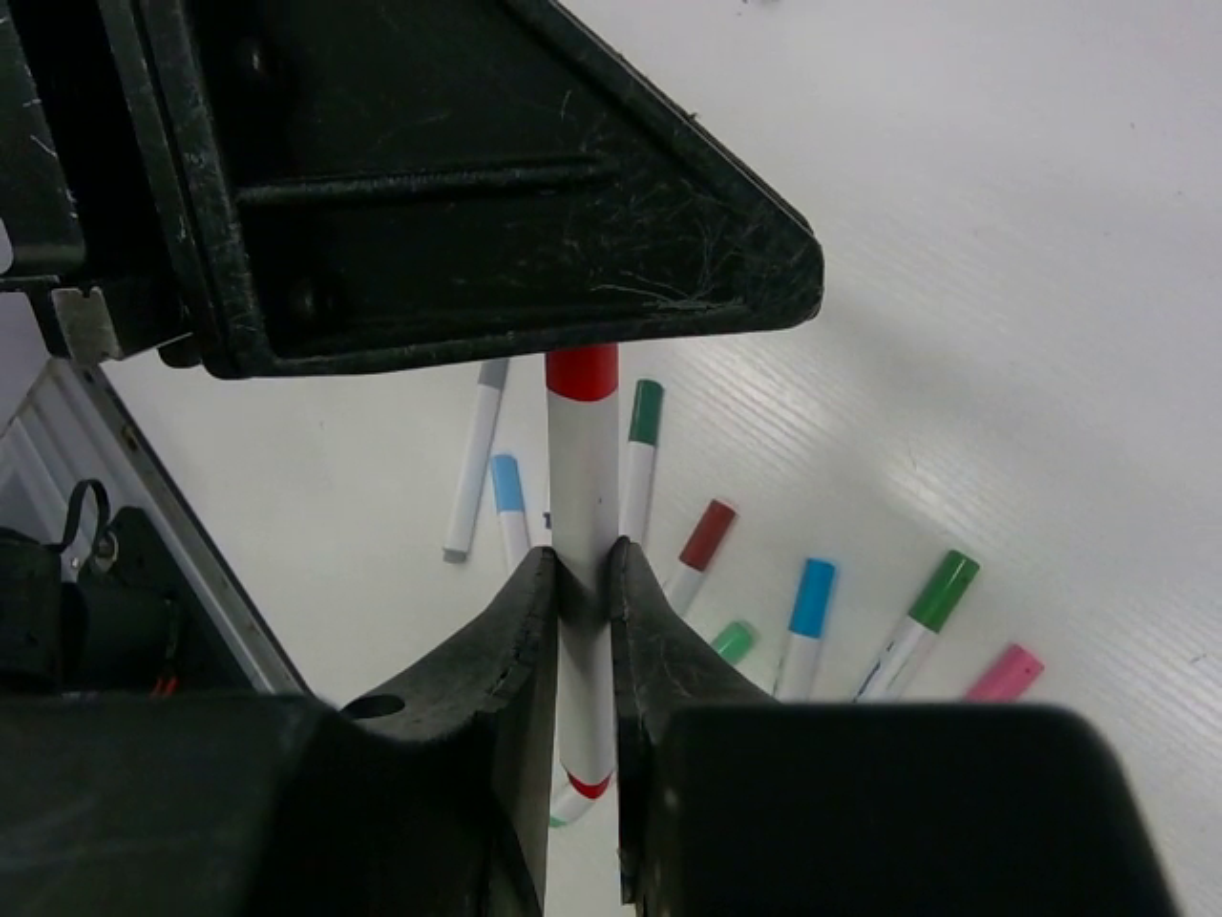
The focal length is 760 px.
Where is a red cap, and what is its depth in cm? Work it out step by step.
Location: (711, 530)
Opposite edges: (691, 565), (724, 505)
Apparent span = √((724 - 691)² + (565 - 505)²) = 68 px
Actual span ≈ 2.9 cm
Distance from the camera = focal length · actual span / apparent span = 760 · 2.9 / 68 = 32.4 cm
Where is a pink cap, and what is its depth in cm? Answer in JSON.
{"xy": [1016, 667], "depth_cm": 26.3}
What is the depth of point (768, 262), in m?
0.109
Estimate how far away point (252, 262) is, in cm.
9.7
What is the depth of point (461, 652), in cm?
9.1
